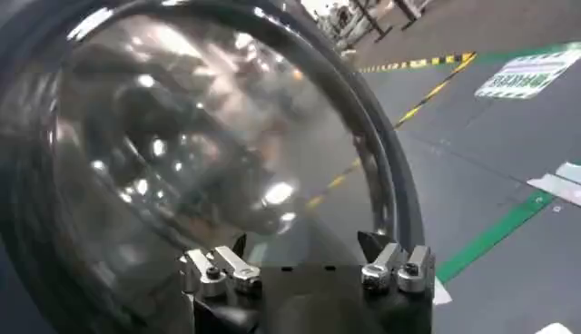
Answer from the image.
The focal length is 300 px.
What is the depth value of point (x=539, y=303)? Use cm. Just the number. 53.5
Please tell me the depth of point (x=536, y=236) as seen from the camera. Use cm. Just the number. 62.3
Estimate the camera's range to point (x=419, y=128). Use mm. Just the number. 1425
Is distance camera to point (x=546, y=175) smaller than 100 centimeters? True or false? true
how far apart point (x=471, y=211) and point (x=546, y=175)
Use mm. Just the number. 186
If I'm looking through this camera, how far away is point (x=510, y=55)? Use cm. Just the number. 124.8
